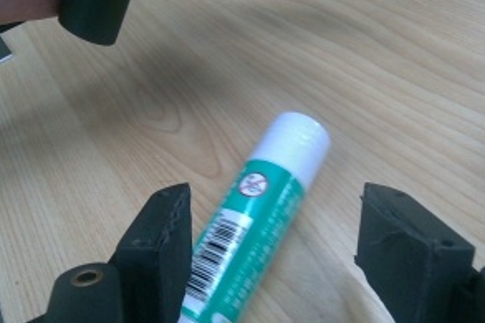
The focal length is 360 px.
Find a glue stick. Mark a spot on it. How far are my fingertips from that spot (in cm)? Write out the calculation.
Where the fingertips would meet: pixel (274, 211), depth ~ 11.2 cm
Glue stick: pixel (235, 247), depth ~ 11.2 cm
Ahead = object depth - fingertip depth = 11.2 - 11.2 = 0.0 cm
Right of the fingertips ~ -1.2 cm
Down from the fingertips ~ 1.1 cm
Total distance = sqrt(ahead**2 + right**2 + down**2) = sqrt(0.0**2 + (-1.2)**2 + 1.1**2) = 1.6 cm
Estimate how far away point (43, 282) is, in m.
0.138
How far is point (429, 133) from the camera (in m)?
0.151
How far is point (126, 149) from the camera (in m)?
0.172
